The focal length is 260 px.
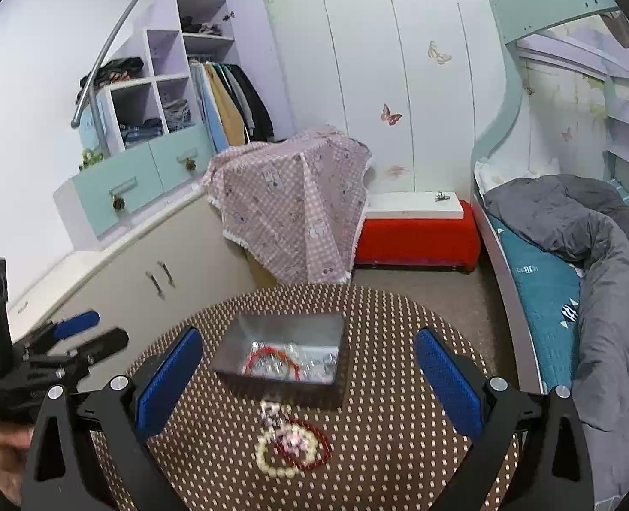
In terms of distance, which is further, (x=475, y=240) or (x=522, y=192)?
(x=475, y=240)

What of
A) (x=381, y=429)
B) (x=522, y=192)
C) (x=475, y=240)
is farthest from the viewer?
(x=475, y=240)

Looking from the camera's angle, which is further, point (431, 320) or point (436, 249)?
point (436, 249)

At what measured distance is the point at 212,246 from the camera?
1116 millimetres

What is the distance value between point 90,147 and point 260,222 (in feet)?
2.800

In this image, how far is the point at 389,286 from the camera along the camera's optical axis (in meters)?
1.437

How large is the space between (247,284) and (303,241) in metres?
0.475

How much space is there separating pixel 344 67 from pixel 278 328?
1521mm

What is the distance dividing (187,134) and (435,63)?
1.365 meters

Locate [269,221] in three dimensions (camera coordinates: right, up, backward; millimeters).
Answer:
(-193, 147, -1119)

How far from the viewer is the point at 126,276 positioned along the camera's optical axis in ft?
2.350

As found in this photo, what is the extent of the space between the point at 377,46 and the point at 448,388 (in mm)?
1646

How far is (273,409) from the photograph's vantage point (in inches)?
10.58

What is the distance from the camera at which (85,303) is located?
0.563m

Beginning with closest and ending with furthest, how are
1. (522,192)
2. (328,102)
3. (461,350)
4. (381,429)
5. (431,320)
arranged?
(381,429)
(461,350)
(431,320)
(522,192)
(328,102)

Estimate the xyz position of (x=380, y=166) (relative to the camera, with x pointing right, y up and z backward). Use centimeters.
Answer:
(41.0, 54.8, -154.5)

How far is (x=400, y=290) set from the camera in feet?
4.570

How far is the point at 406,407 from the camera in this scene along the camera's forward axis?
0.804 ft

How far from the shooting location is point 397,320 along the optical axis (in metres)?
0.355

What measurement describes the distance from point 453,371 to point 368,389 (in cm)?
23.4

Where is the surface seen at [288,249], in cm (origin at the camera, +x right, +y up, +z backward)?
(-11.0, 2.4, -114.3)

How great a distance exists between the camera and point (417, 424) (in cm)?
22.4

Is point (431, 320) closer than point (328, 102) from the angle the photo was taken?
Yes
